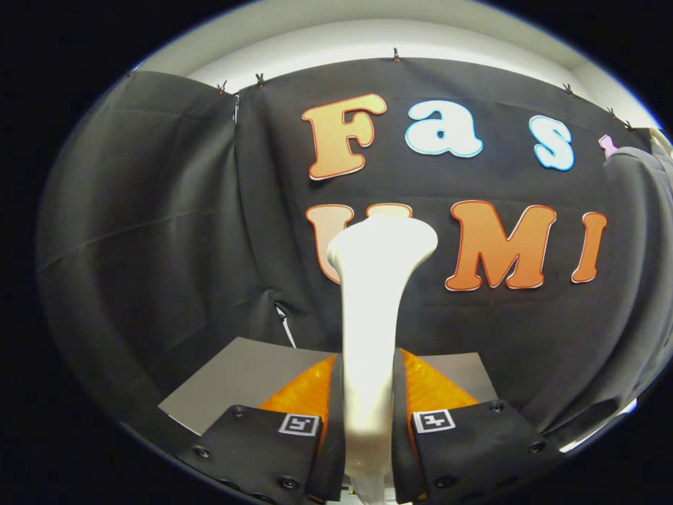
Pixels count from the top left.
- 3D dist pixel (444, 321) to pixel (547, 194): 64.3 cm
- pixel (298, 315) distance from lens: 102.1 cm
- farther object (pixel (484, 290) | pixel (275, 159)): Pixel (275, 159)
- estimated depth of pixel (547, 348): 55.4 cm
- line length pixel (275, 159) to pixel (484, 290): 94.0 cm
